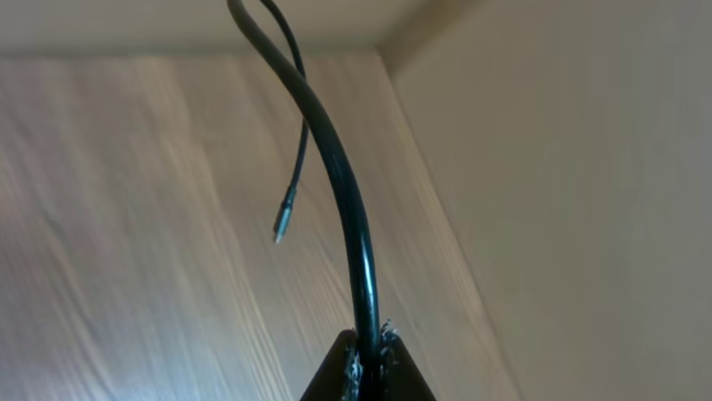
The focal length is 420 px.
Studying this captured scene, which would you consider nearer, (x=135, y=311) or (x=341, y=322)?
(x=135, y=311)

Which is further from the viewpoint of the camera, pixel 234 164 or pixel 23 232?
pixel 234 164

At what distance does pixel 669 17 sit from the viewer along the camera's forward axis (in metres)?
0.450

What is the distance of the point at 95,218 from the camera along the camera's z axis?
44.8 cm

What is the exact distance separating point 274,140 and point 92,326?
1.020 feet

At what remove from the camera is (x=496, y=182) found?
0.657 metres

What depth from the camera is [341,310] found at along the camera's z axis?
569 mm

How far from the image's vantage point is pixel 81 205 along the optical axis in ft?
1.461

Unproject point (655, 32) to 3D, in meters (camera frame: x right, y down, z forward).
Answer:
(0.346, -0.194, 0.463)

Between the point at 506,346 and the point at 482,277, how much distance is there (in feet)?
0.414

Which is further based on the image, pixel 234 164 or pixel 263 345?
pixel 234 164

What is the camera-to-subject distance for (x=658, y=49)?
0.463m

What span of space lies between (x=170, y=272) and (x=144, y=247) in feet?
0.127

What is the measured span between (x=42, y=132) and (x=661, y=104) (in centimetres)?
69.0

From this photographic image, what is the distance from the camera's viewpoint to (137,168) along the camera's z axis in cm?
48.7

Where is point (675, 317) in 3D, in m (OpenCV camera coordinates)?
(0.405, 0.148, 0.501)

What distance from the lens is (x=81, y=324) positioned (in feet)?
1.354

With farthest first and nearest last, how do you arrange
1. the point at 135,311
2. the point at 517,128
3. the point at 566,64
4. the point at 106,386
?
the point at 517,128 > the point at 566,64 > the point at 135,311 > the point at 106,386

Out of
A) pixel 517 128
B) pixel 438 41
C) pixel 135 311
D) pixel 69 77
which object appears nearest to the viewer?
pixel 135 311

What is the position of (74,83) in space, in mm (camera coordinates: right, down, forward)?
(-315, -131, 479)

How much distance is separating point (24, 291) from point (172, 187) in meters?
0.170

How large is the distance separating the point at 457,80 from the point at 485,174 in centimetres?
16.1

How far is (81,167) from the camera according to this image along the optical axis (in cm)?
45.7
